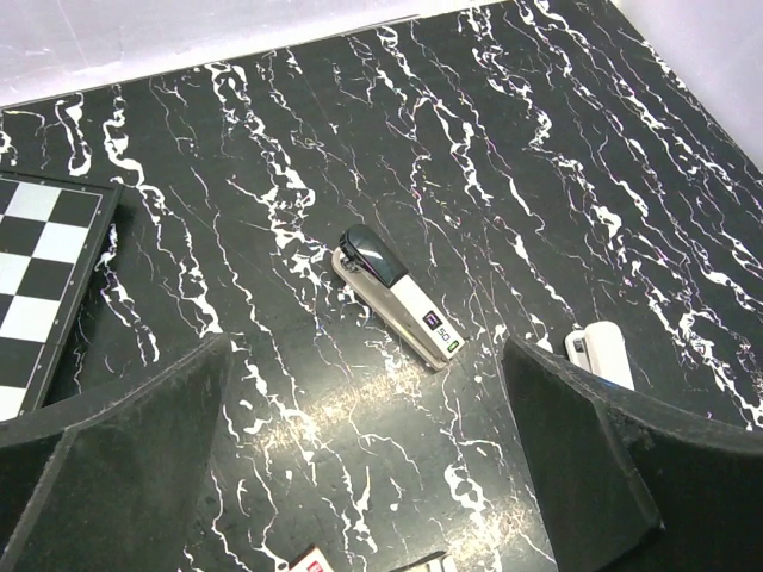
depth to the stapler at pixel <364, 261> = 409 millimeters
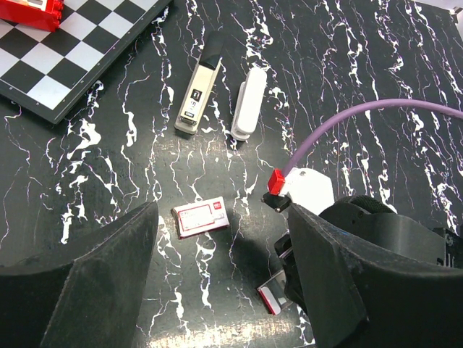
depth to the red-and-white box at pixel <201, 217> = 367 millimeters
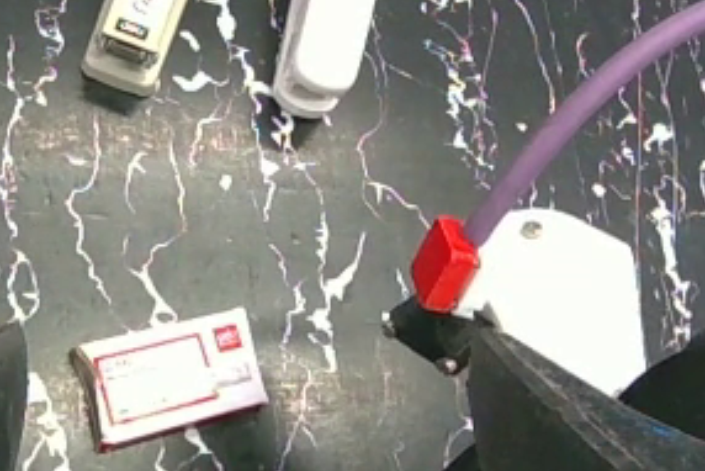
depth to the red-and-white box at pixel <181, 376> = 369 millimeters
